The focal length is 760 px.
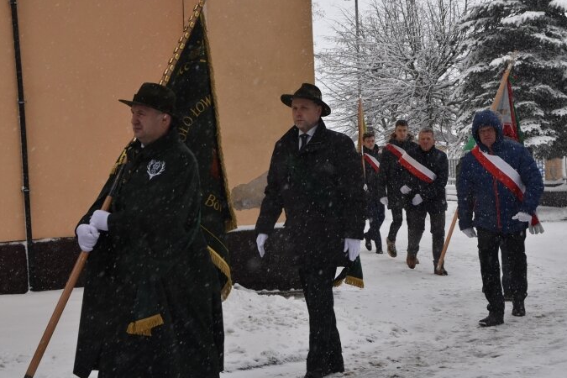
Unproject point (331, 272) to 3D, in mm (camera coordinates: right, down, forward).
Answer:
(340, 594, 5419)

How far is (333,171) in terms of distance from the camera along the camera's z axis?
536 cm

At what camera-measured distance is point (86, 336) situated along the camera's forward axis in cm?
365

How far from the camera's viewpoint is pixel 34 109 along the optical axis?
8288 mm

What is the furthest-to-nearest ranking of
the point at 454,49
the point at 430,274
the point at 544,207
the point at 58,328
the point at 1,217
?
1. the point at 454,49
2. the point at 544,207
3. the point at 430,274
4. the point at 1,217
5. the point at 58,328

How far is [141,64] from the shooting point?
8703mm

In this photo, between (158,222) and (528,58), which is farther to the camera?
(528,58)

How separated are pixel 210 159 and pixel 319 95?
98 cm

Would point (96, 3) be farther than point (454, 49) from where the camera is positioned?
No

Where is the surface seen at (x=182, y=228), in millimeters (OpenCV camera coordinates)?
(-489, 194, 3692)

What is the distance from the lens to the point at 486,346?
6240 mm

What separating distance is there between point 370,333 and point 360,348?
1.55 ft

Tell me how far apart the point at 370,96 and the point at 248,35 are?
2756 cm

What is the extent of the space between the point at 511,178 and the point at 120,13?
467cm

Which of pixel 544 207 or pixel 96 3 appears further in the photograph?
pixel 544 207

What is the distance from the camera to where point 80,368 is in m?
3.61

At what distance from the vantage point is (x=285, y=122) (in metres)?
8.83

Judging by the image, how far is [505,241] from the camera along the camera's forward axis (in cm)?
745

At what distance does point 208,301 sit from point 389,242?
858 centimetres

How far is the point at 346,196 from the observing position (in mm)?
5327

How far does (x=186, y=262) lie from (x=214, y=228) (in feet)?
3.63

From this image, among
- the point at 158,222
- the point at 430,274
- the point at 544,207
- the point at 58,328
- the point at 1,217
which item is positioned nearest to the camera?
the point at 158,222

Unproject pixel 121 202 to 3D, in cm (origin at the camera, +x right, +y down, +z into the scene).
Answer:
(-81, 7, 380)
